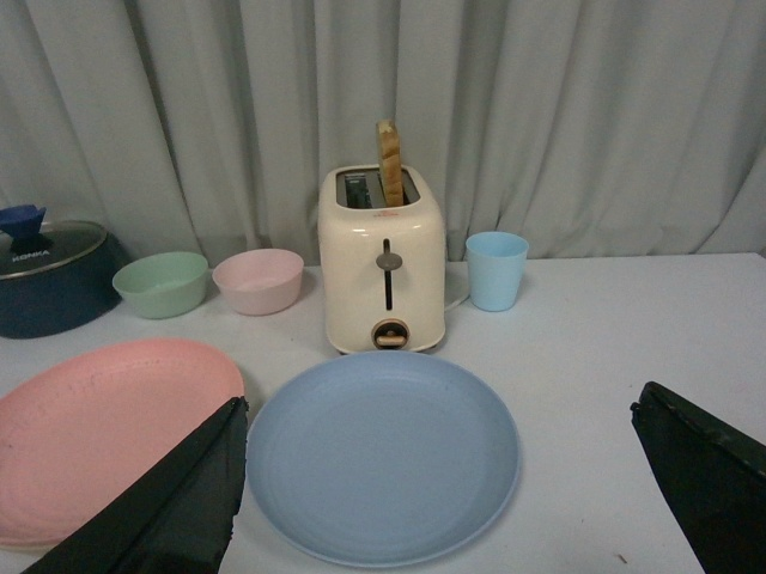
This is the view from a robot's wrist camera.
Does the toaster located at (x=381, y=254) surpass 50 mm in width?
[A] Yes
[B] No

A

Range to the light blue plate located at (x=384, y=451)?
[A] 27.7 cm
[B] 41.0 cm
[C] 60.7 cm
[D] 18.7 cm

B

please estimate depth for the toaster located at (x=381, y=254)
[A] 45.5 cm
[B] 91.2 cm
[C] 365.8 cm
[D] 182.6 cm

A

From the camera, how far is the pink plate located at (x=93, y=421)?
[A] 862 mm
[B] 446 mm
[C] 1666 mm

B

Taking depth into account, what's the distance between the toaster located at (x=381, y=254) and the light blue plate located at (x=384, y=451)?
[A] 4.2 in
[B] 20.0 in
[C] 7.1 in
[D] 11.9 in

C

